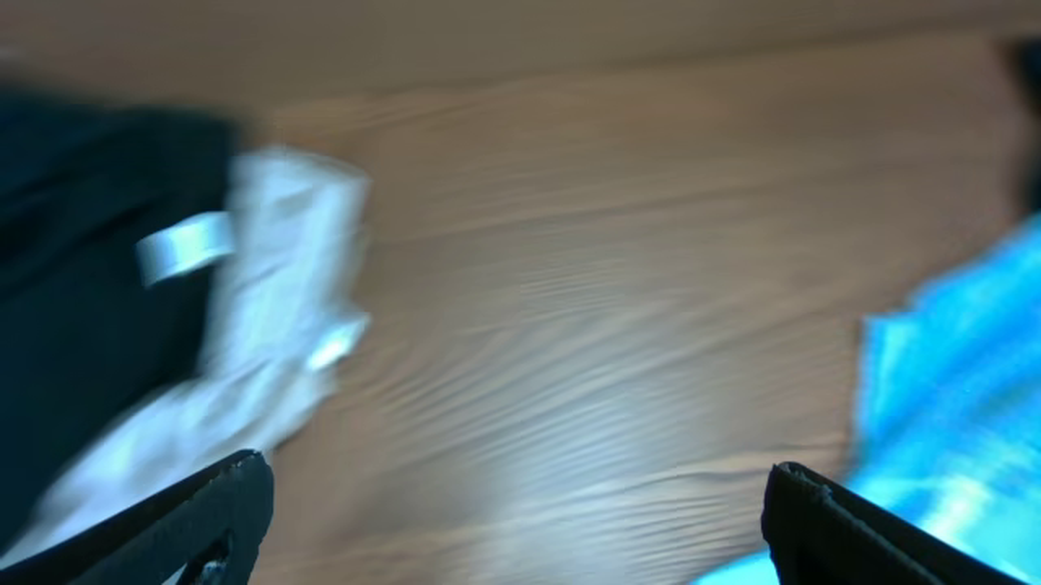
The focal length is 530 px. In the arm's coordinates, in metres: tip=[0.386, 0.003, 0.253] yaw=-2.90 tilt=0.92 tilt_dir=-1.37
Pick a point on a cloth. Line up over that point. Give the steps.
Cloth: pixel (287, 325)
Where the gripper would land: (497, 534)
Gap right in the picture ≈ -0.135 m
Gap up in the picture ≈ 0.115 m
Picture right, in the arm's axes = (cos(yaw), sin(yaw)) = (cos(-2.90), sin(-2.90)) = (-0.971, -0.239)
Picture up, in the arm's axes = (-sin(yaw), cos(yaw)) = (0.239, -0.971)
Move = gap right × picture right + gap up × picture up = -0.135 × (-0.971, -0.239) + 0.115 × (0.239, -0.971) = (0.159, -0.079) m
Goal = tip + move = (0.386, 0.003) + (0.159, -0.079) = (0.545, -0.076) m
Distance to move = √(0.159² + (-0.079)²) = 0.178 m
Lined up before moving (within 0.02 m)? 0.178 ≥ 0.02, so no
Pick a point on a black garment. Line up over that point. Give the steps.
Black garment: pixel (109, 171)
Where the gripper would land: (497, 534)
Gap right in the picture ≈ -0.239 m
Gap up in the picture ≈ 0.190 m
Picture right, in the arm's axes = (cos(yaw), sin(yaw)) = (cos(-2.90), sin(-2.90)) = (-0.971, -0.239)
Picture up, in the arm's axes = (-sin(yaw), cos(yaw)) = (0.239, -0.971)
Move = gap right × picture right + gap up × picture up = -0.239 × (-0.971, -0.239) + 0.190 × (0.239, -0.971) = (0.277, -0.127) m
Goal = tip + move = (0.386, 0.003) + (0.277, -0.127) = (0.663, -0.124) m
Distance to move = √(0.277² + (-0.127)²) = 0.305 m
Lined up before moving (within 0.02 m)? 0.305 ≥ 0.02, so no
